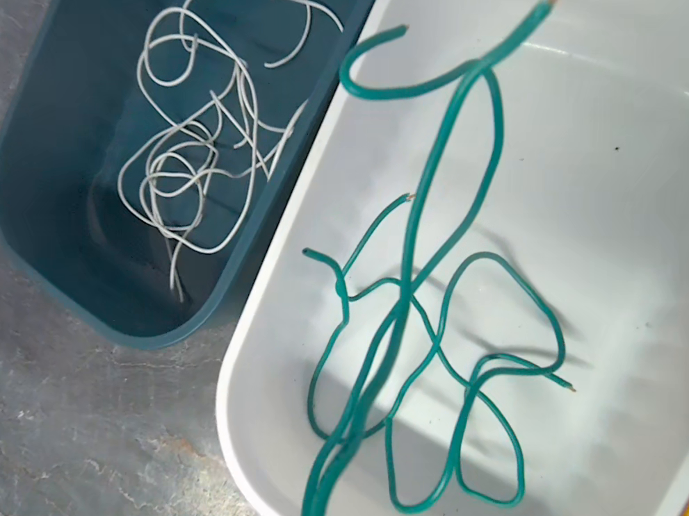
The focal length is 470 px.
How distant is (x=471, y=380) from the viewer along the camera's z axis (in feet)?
0.745

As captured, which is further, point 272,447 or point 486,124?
point 486,124

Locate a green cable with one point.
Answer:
[410, 248]

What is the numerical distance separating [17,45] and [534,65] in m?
0.354

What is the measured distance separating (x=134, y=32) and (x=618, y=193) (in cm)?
27.6

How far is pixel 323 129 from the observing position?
0.196m

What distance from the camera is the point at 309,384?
0.244 m

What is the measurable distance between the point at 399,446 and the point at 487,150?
0.472 feet

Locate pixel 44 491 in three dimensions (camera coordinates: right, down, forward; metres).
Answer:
(-0.203, 0.148, 0.288)

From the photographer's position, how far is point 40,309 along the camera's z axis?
307 millimetres

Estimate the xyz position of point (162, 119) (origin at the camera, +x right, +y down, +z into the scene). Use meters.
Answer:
(-0.115, -0.080, 0.294)

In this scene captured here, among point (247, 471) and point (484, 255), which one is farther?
point (484, 255)

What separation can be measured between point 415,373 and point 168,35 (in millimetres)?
243

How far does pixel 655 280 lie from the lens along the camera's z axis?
0.214 metres

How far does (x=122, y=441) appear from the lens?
0.277m

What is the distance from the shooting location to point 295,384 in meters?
0.238

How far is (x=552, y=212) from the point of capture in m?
0.230

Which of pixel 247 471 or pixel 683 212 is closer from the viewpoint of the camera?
pixel 247 471
